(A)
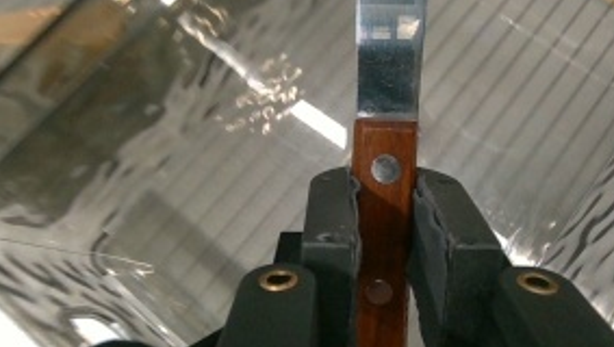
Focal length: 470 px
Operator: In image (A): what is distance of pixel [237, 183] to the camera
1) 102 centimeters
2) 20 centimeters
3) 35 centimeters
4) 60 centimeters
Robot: 2)
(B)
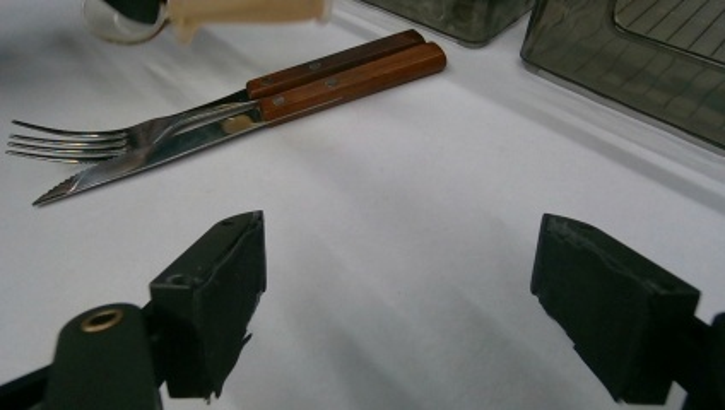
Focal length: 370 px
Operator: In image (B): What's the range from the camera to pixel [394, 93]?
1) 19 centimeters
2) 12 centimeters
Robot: 1)
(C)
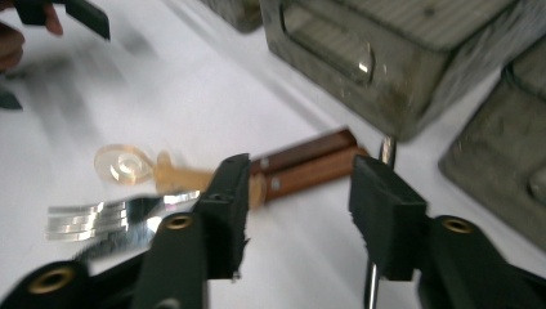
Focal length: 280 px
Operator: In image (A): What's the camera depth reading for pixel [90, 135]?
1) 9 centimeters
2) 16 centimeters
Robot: 2)
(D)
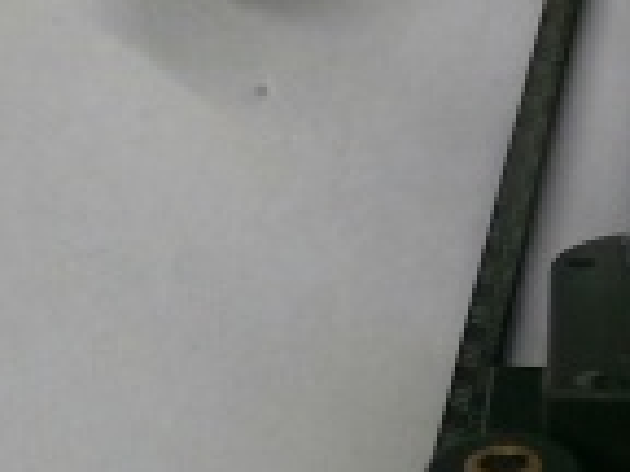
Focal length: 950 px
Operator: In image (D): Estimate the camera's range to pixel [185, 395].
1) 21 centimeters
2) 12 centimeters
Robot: 2)
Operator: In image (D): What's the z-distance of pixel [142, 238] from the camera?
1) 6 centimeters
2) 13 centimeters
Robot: 2)
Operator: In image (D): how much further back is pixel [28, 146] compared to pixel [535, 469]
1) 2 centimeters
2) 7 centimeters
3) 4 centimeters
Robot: 2)
